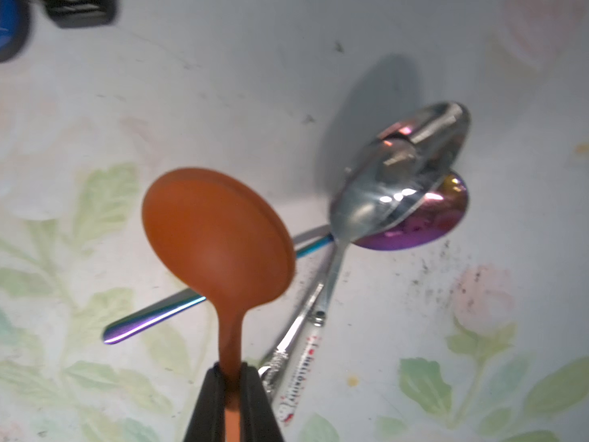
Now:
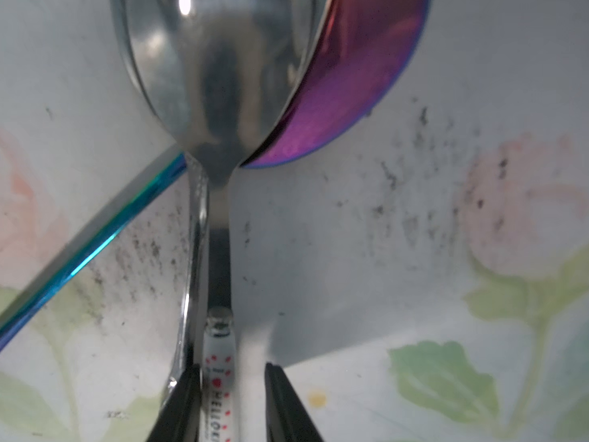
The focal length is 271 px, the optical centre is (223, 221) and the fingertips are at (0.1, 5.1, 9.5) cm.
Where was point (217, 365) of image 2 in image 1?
[315, 342]
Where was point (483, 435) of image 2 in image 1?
[439, 423]
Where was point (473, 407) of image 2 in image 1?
[437, 404]
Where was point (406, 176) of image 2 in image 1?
[432, 269]
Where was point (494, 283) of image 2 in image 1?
[462, 333]
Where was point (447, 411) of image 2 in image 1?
[422, 404]
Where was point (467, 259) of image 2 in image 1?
[452, 317]
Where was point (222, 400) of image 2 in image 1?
[309, 362]
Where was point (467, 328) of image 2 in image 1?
[444, 355]
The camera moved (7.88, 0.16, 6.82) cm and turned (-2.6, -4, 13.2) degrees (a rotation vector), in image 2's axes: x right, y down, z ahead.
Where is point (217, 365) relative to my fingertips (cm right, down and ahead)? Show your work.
In image 1: (315, 342)
Lens distortion: small
Without the rotation = (315, 342) rotated by (2.6, 4, -13.2) degrees = (359, 305)
Parallax in x = 359 - 217 = 142 px
Pixels from centre = 359 - 223 = 136 px
Depth = (focal length · move right - pixels from centre · move ahead) / parallax = (271 · 7.88 - 136 · 6.82) / 142 = (2135.48 - 927.52) / 142 = 1207.96 / 142 = 8.5 cm
Right of the camera ≈ -0.2 cm
Down from the camera ≈ 4.2 cm
From the fingertips = (right, down, depth) - fingertips = (-0.2, 4.2, 8.5) - (0.1, 5.1, 9.5) = (-0.3, -0.9, -1.0) cm
Between the fingers? maybe
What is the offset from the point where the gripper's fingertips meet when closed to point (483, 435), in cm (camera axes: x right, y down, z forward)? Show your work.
In image 1: (439, 423)
Lens distortion: small, but non-square pixels can throw off triangulation
Depth by eye ≈ 10.7 cm
Right of the camera ≈ 10.3 cm
Down from the camera ≈ 7.9 cm
From the fingertips = (right, down, depth) - fingertips = (10.3, 7.9, 10.7) - (0.1, 5.1, 9.5) = (10.2, 2.8, 1.2) cm
Between the fingers? no
